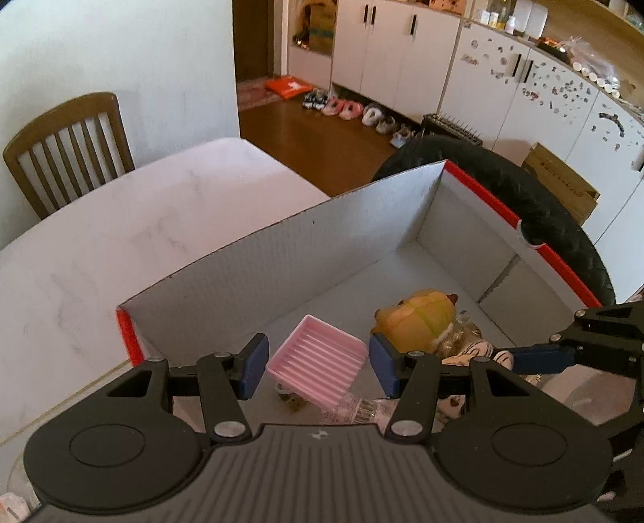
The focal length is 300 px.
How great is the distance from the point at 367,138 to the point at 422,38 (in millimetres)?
822

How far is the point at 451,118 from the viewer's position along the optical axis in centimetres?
154.1

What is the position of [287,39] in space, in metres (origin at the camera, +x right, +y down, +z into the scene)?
(-0.296, -2.131, 2.206)

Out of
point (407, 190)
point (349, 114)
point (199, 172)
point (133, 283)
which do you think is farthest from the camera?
point (349, 114)

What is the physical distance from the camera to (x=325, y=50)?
2006mm

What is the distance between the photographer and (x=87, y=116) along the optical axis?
2.042ft

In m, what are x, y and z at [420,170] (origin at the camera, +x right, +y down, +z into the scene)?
(0.084, -0.080, 0.231)

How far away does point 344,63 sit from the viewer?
1934mm

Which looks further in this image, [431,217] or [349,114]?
[349,114]

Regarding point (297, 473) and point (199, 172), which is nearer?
point (297, 473)

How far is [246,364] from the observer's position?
0.327ft

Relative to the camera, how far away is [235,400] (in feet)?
0.231

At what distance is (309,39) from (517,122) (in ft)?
6.071

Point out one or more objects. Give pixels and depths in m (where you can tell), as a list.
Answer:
- clear plastic bottle (358, 408)
- pink ribbed tray (317, 362): 0.145 m
- red-edged cardboard box (282, 237): 0.189 m
- white table (121, 237): 0.304 m
- yellow plush toy (419, 316): 0.214 m

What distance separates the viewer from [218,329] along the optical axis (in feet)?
0.700

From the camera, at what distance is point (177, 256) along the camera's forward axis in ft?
0.969

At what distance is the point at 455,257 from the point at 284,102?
242.9 centimetres

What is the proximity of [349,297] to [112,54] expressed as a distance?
1.018 meters
